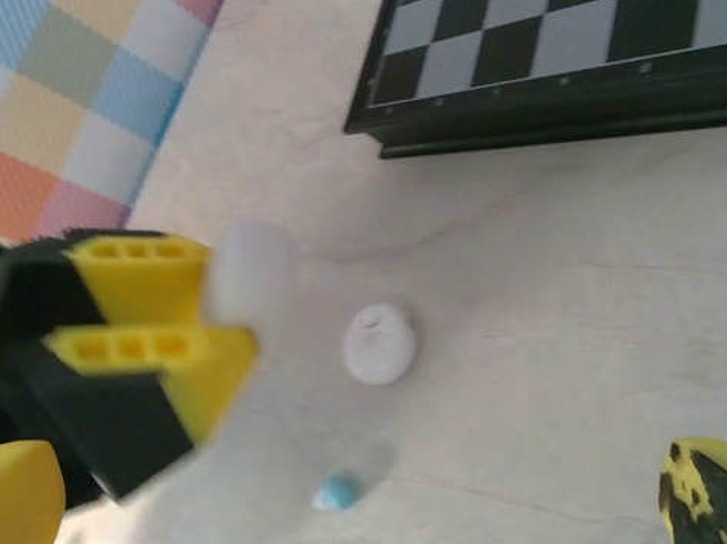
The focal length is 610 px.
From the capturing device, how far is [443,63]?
1.211 feet

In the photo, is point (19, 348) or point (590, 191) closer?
point (19, 348)

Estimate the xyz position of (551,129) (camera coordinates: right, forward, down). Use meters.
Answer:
(0.107, 0.342, -0.081)

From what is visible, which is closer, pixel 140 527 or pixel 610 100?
pixel 610 100

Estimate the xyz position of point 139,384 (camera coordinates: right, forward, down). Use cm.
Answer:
(-6.6, 17.8, 3.3)

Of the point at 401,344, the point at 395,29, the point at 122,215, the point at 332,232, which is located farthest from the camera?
the point at 122,215

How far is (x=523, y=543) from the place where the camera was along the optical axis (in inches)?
11.36

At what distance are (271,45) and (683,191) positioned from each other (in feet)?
1.478

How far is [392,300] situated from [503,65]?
0.514 ft

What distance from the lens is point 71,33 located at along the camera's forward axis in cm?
67.3

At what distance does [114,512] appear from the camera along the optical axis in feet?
1.707

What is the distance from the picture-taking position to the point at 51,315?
22.7 cm

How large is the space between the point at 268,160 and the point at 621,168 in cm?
32.0

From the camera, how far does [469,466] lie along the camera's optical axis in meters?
0.319

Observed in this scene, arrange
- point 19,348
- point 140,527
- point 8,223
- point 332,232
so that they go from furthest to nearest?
point 8,223 > point 140,527 > point 332,232 > point 19,348

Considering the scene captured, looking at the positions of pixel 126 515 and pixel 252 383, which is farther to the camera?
pixel 126 515

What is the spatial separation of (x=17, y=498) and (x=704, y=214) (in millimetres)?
291

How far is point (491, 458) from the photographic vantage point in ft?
1.024

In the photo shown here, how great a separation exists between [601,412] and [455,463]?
8.2 centimetres

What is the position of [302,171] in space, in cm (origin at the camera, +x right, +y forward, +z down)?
(-5.2, 50.2, -8.4)

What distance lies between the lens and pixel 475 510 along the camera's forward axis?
0.309m

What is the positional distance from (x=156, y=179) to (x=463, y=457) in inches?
19.99

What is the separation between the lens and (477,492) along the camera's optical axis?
0.311 meters
